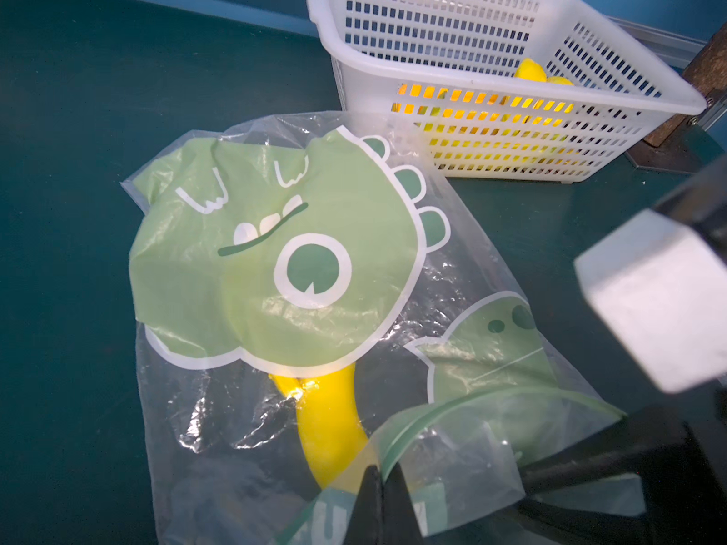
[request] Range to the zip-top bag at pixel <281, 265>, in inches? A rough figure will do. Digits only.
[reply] 7
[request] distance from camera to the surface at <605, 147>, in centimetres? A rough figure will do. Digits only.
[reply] 29
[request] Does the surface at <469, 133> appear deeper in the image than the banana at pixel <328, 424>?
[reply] Yes
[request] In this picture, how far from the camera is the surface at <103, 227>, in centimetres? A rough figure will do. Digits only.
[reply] 22
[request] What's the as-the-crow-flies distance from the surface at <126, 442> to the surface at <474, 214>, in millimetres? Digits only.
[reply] 282
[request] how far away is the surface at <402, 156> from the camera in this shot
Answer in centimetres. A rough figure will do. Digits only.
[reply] 20
